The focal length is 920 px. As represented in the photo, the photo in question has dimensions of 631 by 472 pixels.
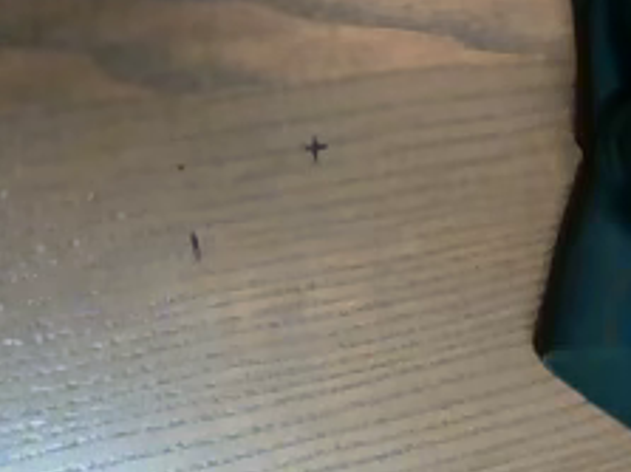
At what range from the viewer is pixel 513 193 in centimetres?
24.8

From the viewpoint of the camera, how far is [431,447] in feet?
0.781

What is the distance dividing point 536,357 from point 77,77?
13.9 cm

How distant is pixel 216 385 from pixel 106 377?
26mm

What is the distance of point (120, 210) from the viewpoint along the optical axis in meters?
0.213

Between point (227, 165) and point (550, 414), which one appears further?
point (550, 414)

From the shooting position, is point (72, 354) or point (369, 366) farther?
point (369, 366)

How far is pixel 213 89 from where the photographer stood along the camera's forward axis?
221mm

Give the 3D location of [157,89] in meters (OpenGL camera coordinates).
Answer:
(-0.036, 0.034, -0.217)

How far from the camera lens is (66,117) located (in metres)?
0.210

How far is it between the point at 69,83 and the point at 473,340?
120 millimetres

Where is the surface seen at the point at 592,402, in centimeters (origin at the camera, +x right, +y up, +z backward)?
(7.9, -4.7, -25.3)

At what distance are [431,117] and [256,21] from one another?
0.168 ft

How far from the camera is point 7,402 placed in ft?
0.669

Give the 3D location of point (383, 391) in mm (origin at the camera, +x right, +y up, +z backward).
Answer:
(18, -40, -234)

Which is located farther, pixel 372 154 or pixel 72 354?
pixel 372 154

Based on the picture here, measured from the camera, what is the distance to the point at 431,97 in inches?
9.48

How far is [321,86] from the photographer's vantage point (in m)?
0.230

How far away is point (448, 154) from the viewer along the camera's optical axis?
9.52 inches

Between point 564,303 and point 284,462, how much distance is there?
0.087 m

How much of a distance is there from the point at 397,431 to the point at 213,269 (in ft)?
0.209
